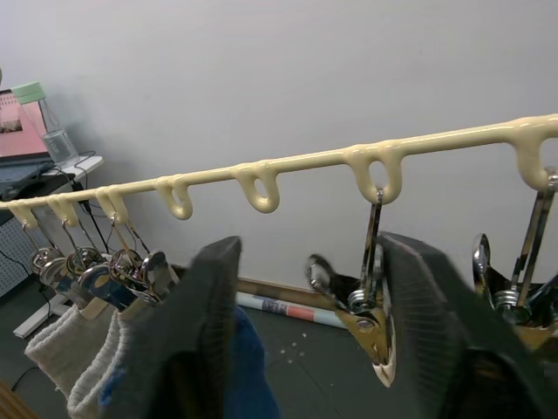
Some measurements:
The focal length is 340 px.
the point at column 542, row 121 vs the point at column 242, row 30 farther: the point at column 242, row 30
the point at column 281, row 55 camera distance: 75.2 centimetres
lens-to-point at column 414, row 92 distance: 69.8 centimetres
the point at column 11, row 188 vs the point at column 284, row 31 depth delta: 16.8 centimetres
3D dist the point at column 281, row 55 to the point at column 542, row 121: 73.5 centimetres
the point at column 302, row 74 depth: 75.7 centimetres
